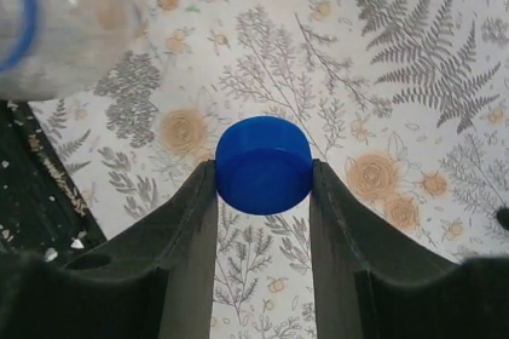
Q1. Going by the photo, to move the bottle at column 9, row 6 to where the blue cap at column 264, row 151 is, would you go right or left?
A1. Right

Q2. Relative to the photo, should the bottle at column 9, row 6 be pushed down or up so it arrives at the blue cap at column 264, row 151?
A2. Down

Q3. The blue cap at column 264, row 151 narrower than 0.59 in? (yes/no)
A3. No

